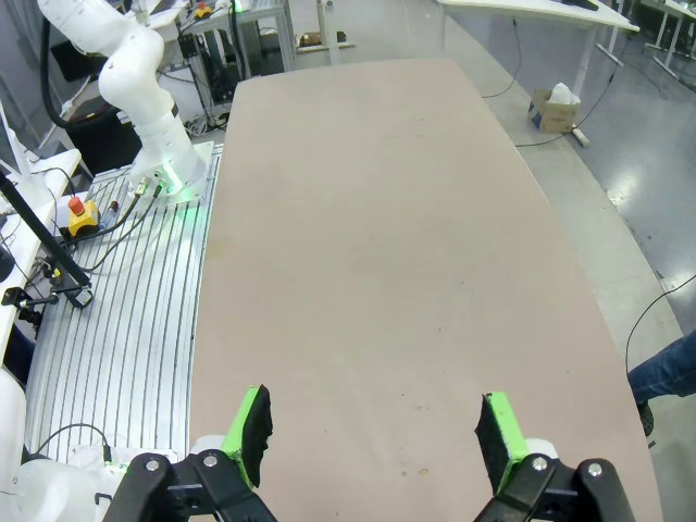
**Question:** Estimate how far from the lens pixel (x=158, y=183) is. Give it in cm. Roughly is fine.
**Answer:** 87 centimeters

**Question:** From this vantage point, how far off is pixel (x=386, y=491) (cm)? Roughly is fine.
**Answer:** 40 centimeters

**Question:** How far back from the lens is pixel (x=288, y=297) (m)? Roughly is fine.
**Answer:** 0.56 meters

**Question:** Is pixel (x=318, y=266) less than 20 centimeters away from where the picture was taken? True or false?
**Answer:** False

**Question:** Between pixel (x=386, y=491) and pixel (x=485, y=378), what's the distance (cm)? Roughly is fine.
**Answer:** 19 centimeters

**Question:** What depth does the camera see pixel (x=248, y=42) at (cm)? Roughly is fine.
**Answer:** 232 centimeters

